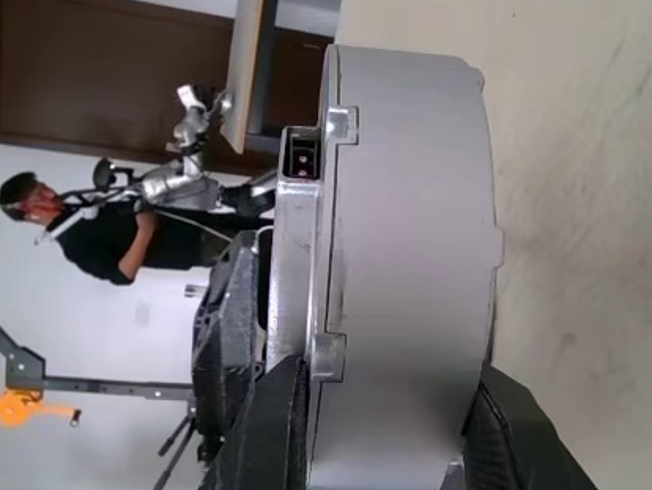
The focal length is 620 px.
From where this photo was taken, how far away is the surface at column 389, row 238? No need to be exact. Reply in plain English. 9 cm from the camera.
what's the real distance the surface at column 596, row 246 to the surface at column 407, row 81
No need to be exact. Reply in plain English. Roughly 16 cm in a straight line.
depth of the surface at column 578, row 141
No need to be exact. Reply in plain English. 25 cm, roughly.
Distance of the surface at column 589, row 265 from the lens? No need to be exact. Reply in plain English. Somewhere near 24 cm.
Which is farther away in this picture, the surface at column 309, row 265 or the surface at column 644, row 202? Reply in plain English. The more distant is the surface at column 644, row 202.
Which of these is closer to the viewer: the surface at column 407, row 81 or the surface at column 596, row 246? Reply in plain English. Should be the surface at column 407, row 81.
Report the point-to-point distance between the surface at column 578, row 141 and the surface at column 309, row 265. No need to be exact. Reply in plain English. Straight line: 18 cm.
